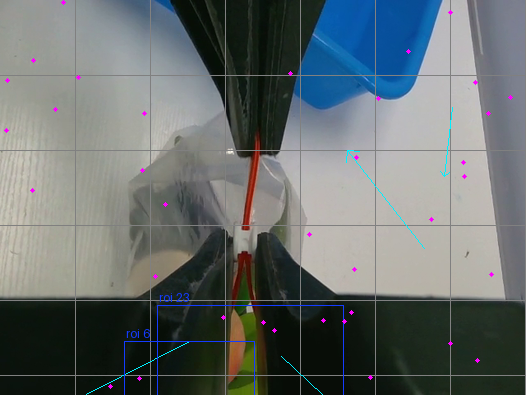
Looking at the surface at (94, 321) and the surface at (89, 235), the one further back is the surface at (89, 235).
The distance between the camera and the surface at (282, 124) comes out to one hundred thirty-three millimetres.
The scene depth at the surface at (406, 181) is five hundred five millimetres.
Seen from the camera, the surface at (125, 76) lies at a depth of three hundred seventy-four millimetres.
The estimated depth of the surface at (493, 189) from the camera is five hundred seventy-six millimetres.
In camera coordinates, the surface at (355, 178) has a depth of four hundred seventy-one millimetres.
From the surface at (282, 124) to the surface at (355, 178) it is three hundred fifty-seven millimetres.
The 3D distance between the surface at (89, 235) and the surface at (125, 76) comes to one hundred seventy-two millimetres.
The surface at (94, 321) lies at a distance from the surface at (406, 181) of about five hundred twenty-one millimetres.
